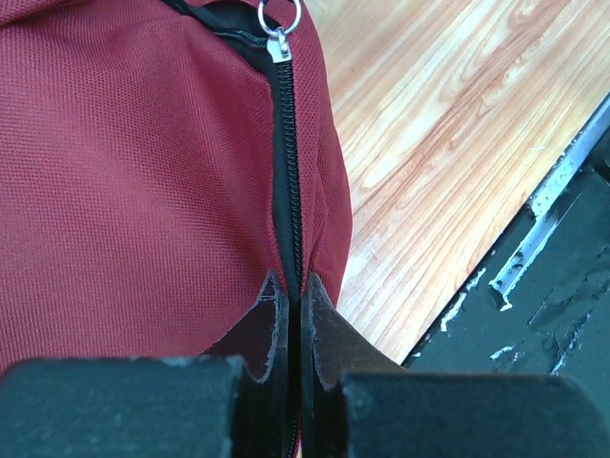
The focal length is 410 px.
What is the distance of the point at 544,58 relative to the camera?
26.3cm

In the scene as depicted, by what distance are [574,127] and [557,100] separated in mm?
20

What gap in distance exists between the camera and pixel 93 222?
0.487 ft

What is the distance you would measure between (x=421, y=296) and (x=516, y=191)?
8.7 cm

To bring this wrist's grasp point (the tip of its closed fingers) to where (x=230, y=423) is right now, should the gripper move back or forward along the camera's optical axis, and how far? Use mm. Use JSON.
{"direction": "back", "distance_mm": 117}

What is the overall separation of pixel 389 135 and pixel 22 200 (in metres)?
0.179

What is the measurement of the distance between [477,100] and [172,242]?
197 millimetres

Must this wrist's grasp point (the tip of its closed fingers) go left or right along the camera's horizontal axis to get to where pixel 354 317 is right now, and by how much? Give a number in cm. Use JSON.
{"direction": "right", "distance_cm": 2.8}

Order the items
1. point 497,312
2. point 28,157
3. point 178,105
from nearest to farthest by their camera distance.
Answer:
point 28,157 < point 178,105 < point 497,312

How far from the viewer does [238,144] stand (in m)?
0.161

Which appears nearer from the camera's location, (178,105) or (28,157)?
(28,157)

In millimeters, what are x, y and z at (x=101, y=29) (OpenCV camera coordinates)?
(-82, -81, 165)

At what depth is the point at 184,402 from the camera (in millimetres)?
31

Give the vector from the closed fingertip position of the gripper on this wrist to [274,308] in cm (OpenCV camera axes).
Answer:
(-0.4, 0.2, -4.3)

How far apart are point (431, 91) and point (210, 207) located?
0.156 metres

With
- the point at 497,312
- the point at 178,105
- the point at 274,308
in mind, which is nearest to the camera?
the point at 274,308

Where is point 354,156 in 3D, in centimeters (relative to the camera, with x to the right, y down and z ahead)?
(2.7, -4.0, 22.8)

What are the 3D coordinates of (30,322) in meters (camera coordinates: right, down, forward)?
(-0.098, 0.033, 0.143)

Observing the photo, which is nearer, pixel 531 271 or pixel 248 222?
pixel 248 222

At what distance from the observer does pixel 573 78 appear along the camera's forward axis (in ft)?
0.865

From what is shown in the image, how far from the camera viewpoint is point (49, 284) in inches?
5.74

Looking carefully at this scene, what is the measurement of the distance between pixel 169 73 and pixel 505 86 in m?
0.201

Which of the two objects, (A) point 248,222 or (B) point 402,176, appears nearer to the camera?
(A) point 248,222

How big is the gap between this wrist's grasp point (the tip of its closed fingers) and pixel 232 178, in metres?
0.049

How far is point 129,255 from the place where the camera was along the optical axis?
0.152 meters

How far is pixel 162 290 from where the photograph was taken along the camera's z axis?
156mm

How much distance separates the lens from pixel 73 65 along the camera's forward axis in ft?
0.490
